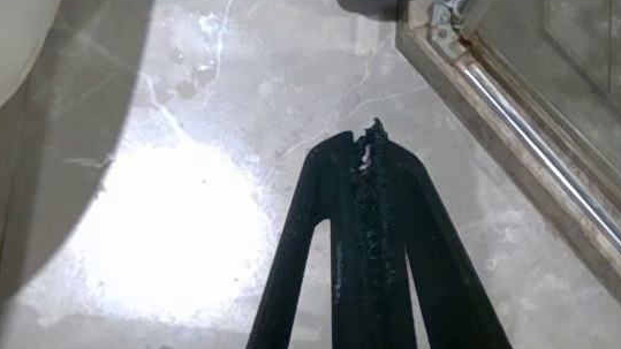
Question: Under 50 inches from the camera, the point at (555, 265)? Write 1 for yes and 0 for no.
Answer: 1

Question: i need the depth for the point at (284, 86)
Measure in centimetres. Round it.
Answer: Roughly 68 centimetres from the viewpoint.

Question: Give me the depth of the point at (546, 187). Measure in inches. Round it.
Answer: It's 24 inches away.

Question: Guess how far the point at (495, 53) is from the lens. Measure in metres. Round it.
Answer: 0.62 metres.

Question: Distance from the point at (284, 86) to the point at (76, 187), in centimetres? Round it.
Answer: My estimate is 20 centimetres.

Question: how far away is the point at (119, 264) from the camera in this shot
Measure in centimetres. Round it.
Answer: Roughly 63 centimetres from the viewpoint.

